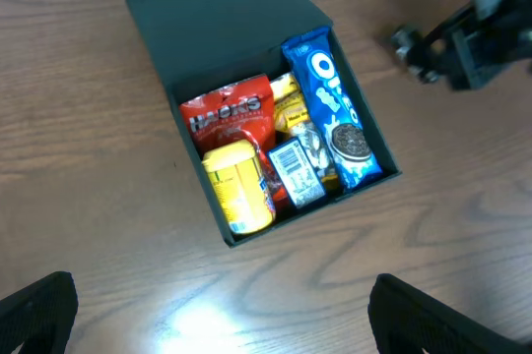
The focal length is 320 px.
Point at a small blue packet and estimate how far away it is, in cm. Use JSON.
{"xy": [334, 118], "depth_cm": 33.8}
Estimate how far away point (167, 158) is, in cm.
40.3
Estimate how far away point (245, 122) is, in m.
0.362
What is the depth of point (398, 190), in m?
0.416
